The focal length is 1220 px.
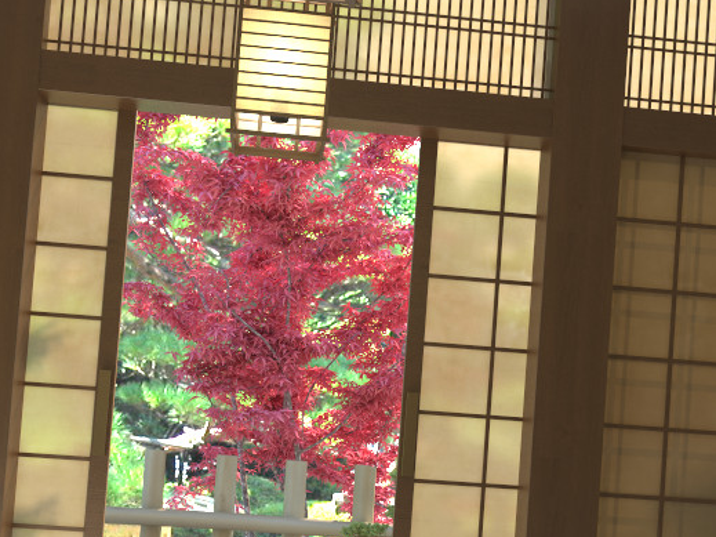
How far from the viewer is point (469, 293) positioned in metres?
4.49

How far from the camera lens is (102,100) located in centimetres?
434

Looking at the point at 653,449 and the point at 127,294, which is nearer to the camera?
the point at 653,449

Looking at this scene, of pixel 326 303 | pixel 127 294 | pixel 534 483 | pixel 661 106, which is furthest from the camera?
pixel 326 303

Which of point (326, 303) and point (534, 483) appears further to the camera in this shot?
point (326, 303)

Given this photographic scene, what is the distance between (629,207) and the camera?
175 inches

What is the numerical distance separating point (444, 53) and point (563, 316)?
1042mm

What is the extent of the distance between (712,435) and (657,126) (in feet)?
3.72

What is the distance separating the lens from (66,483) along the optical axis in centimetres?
431

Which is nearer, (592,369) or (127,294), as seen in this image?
(592,369)

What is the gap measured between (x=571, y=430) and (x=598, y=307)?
1.46ft

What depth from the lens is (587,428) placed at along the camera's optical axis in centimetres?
426

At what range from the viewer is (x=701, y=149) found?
4.41m

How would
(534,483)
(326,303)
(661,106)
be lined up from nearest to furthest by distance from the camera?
(534,483)
(661,106)
(326,303)

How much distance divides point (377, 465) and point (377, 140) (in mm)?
2289

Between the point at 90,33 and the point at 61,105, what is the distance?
28 centimetres

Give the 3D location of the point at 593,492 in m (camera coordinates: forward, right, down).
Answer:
(4.24, 0.83, 0.79)

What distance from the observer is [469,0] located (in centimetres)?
450

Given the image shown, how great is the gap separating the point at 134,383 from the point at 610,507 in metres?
6.60

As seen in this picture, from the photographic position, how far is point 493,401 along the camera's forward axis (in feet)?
14.6

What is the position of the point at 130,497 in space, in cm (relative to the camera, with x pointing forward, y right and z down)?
(1020, -191, 192)

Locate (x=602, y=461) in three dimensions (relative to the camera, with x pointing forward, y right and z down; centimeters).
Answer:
(434, 88, 69)

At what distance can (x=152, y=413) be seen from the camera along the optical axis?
10.3 metres
